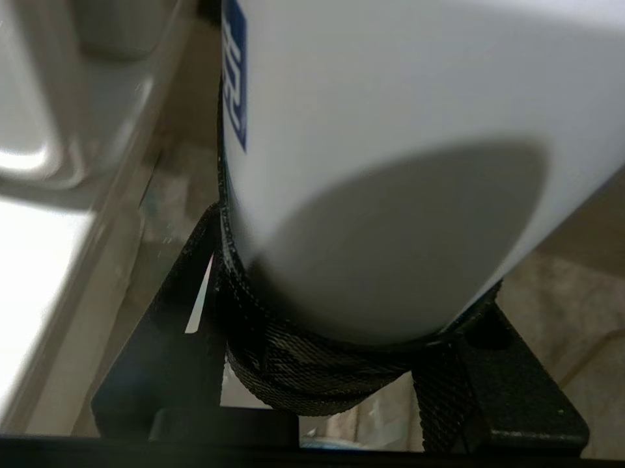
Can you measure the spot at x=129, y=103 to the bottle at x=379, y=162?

229 mm.

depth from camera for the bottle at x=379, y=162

52 mm.

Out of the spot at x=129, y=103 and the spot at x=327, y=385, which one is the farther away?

The spot at x=129, y=103.

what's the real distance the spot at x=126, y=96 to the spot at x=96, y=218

77 mm.

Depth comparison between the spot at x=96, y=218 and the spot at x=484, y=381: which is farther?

The spot at x=96, y=218.

